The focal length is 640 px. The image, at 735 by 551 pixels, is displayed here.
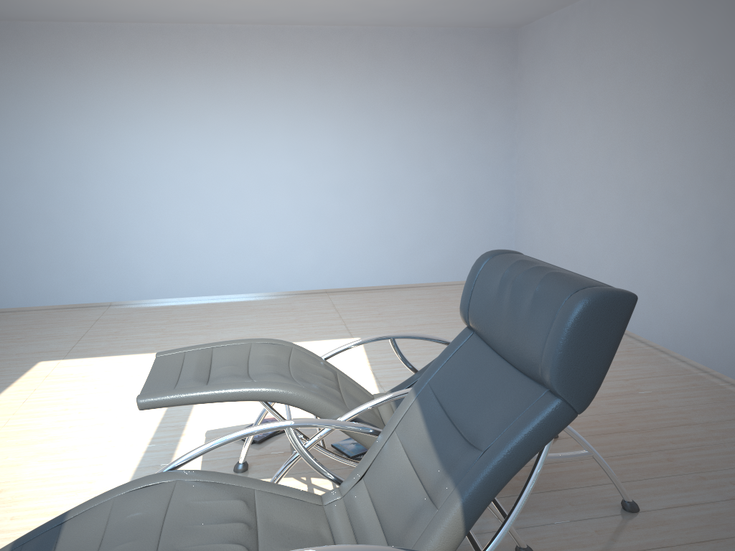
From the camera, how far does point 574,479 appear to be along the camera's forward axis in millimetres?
3116

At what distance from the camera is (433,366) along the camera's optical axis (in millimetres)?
2234

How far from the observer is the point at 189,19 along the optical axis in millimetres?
6398

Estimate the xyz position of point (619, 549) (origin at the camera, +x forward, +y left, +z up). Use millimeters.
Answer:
(2571, -1016, -1106)

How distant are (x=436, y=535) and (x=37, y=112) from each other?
644cm

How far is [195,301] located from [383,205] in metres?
2.38

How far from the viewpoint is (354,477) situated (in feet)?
7.31

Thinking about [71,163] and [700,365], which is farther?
[71,163]

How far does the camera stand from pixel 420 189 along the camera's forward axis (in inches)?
291

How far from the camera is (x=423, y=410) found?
2121mm

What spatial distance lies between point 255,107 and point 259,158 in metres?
0.55

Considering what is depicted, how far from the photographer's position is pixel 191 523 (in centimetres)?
192

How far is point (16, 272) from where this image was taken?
6.73 meters

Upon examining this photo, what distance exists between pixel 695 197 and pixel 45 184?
6076 mm

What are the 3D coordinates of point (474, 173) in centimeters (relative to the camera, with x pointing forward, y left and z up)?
(746, -126, 120)

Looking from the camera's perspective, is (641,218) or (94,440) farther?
(641,218)

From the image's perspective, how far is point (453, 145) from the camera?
7.36 metres

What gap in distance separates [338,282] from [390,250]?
719 mm

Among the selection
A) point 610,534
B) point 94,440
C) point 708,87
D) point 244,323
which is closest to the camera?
point 610,534

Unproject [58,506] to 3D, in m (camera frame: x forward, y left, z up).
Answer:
(2.97, 1.44, -1.08)

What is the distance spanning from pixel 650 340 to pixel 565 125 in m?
2.35

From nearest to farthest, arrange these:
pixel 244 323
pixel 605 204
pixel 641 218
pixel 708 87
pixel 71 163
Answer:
pixel 708 87 < pixel 641 218 < pixel 605 204 < pixel 244 323 < pixel 71 163

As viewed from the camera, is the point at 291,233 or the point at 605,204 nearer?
the point at 605,204
